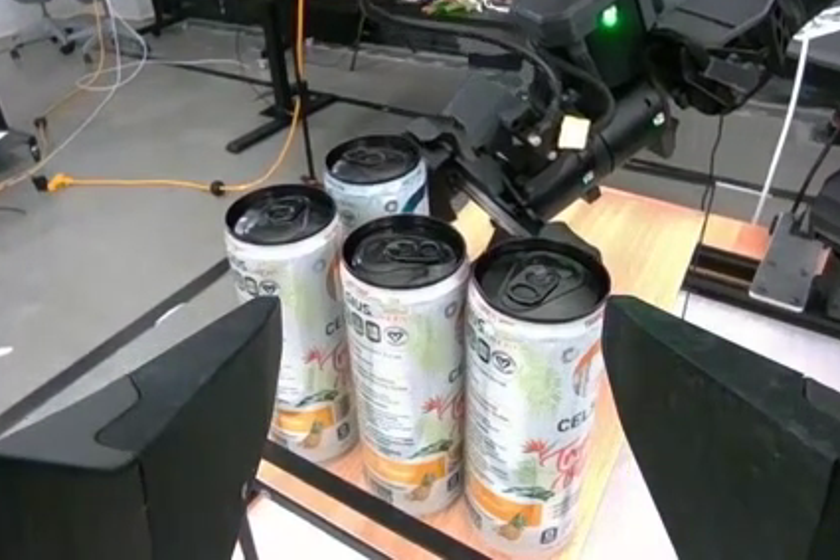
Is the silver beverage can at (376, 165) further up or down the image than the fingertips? up
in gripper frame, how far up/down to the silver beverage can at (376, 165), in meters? down by 0.042 meters
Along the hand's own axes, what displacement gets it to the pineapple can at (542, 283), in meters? right by 0.054 meters; down by 0.058 meters; forward by 0.131 meters
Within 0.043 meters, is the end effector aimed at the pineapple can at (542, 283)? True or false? false
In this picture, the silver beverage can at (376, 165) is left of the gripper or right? left
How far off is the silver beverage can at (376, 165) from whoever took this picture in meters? 0.355 meters
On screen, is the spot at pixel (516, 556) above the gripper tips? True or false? false
